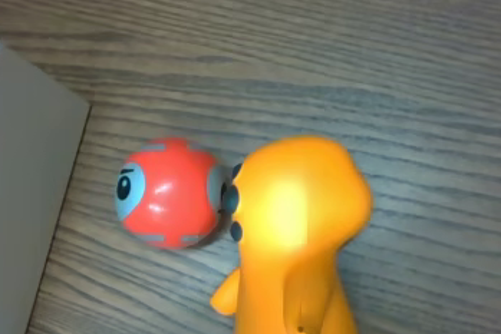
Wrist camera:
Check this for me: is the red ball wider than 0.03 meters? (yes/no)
yes

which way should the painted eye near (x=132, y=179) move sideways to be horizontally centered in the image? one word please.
right

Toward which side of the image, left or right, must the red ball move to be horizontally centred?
right

